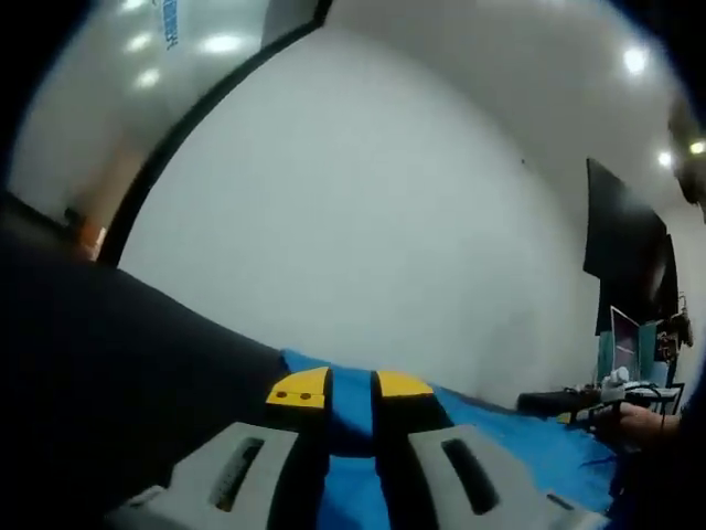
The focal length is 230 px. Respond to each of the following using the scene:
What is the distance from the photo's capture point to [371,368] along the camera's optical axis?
0.685 m

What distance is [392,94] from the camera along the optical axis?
0.894m

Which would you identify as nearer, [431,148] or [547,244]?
[431,148]

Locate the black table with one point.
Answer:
[132, 364]

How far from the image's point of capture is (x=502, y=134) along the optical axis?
1.275m

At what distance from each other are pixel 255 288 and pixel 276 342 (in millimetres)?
159

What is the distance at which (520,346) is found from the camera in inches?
40.05

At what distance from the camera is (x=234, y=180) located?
599 millimetres

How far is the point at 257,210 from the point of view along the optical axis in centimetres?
61.9

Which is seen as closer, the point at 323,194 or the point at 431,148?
the point at 323,194

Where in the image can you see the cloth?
[502, 442]

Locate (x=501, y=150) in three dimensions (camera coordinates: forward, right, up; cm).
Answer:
(120.7, 95.3, 76.7)

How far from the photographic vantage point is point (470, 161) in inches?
40.33

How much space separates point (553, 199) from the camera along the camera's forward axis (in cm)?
151.2

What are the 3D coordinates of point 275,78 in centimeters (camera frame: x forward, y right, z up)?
(68.4, -34.0, 76.4)

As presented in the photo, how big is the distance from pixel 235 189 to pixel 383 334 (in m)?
0.636

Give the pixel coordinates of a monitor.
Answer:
(620, 342)

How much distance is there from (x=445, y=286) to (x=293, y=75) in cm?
106.9

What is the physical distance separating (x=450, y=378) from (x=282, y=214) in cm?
85.0

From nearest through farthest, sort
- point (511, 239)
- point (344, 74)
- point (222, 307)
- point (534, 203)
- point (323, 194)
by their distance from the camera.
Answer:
point (222, 307) → point (323, 194) → point (344, 74) → point (511, 239) → point (534, 203)
